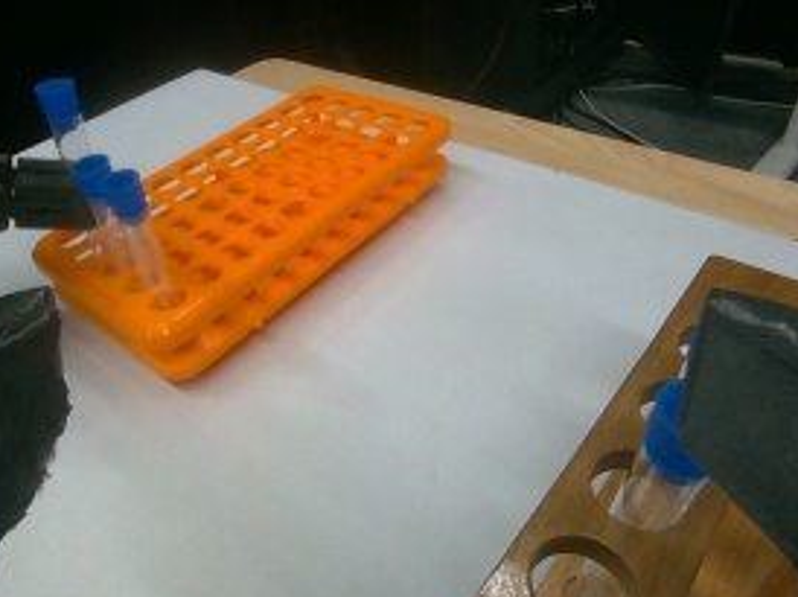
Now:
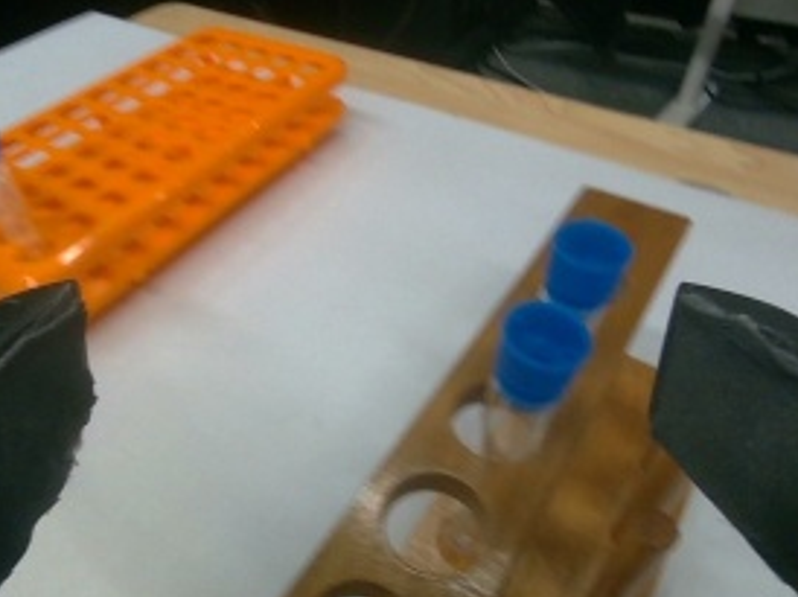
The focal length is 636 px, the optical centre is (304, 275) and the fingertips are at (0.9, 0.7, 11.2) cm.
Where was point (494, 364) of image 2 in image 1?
[644, 433]
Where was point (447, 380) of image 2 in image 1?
[582, 444]
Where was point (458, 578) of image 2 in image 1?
out of view
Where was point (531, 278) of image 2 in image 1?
[663, 346]
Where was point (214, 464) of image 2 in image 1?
[332, 511]
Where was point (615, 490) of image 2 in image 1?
[748, 563]
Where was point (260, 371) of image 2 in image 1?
[375, 421]
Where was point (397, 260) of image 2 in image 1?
[505, 315]
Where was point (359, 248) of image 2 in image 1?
[467, 302]
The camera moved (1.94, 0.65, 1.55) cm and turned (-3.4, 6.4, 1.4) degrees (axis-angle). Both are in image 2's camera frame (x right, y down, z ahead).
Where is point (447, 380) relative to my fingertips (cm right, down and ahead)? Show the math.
Same point in image 1: (582, 444)
Lens distortion: small
With the camera's turn undone = (582, 444) rotated by (3.4, -6.4, -1.4) degrees = (501, 393)
Disparity in x = 501 − 447 = 54 px
Pixels from centre = 501 − 304 = 197 px
Depth = (focal length × move right − pixels from centre × move ahead) ÷ disparity = (636 × 1.94 − 197 × 1.55) ÷ 54 = (1233.84 − 305.35) ÷ 54 = 928.49 ÷ 54 = 17.2 cm
Right of the camera = (x − centre x) × depth ÷ focal length = (447 − 304) × 17.2 ÷ 636 = 3.9 cm
Down from the camera = (y − centre y) × depth ÷ focal length = (380 − 275) × 17.2 ÷ 636 = 2.8 cm
From the fingertips = (right, down, depth) − fingertips = (3.9, 2.8, 17.2) − (0.9, 0.7, 11.2) = (3.0, 2.1, 6.0) cm
Between the fingers? no
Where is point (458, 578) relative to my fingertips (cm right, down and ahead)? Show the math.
Same point in image 1: out of view, so can't triangulate
Depth by eye ≈ 12.6 cm
Right of the camera = (x − centre x) × depth ÷ focal length = (458 − 304) × 12.6 ÷ 636 = 3.1 cm
Down from the camera = (y − centre y) × depth ÷ focal length = (578 − 275) × 12.6 ÷ 636 = 6.0 cm
From the fingertips = (right, down, depth) − fingertips = (3.1, 6.0, 12.6) − (0.9, 0.7, 11.2) = (2.2, 5.3, 1.4) cm
Between the fingers? no
